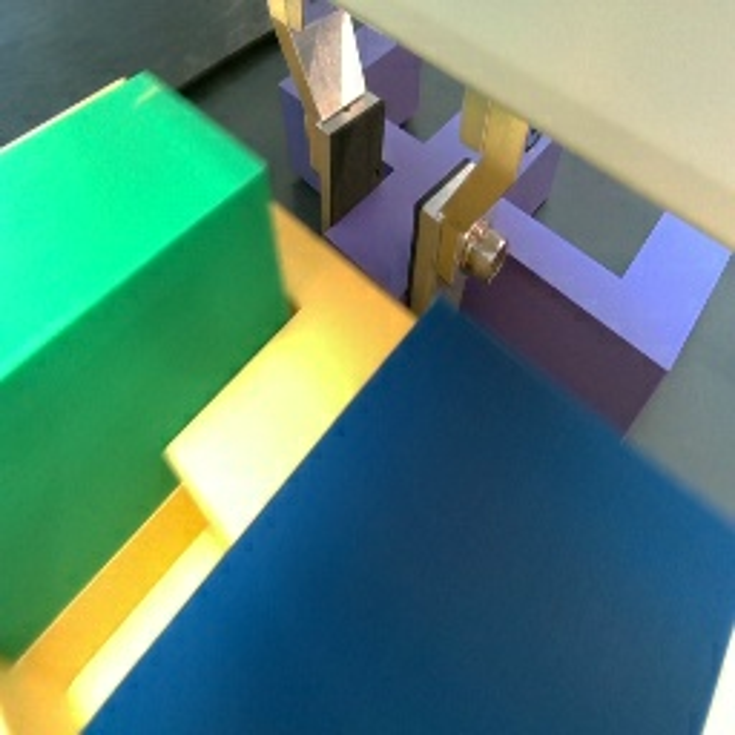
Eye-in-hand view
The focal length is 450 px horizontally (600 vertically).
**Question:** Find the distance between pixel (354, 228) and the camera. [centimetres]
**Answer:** 15.3

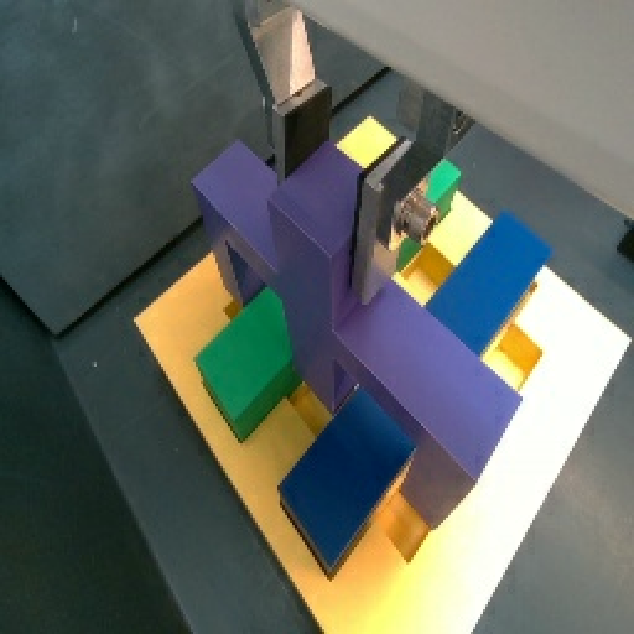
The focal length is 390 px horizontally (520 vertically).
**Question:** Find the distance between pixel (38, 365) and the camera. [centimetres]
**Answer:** 27.3

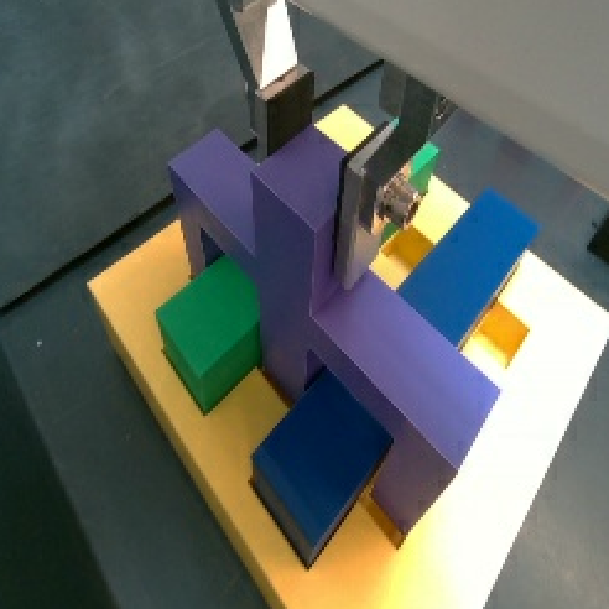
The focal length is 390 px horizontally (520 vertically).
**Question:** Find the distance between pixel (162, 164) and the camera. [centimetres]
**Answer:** 32.6

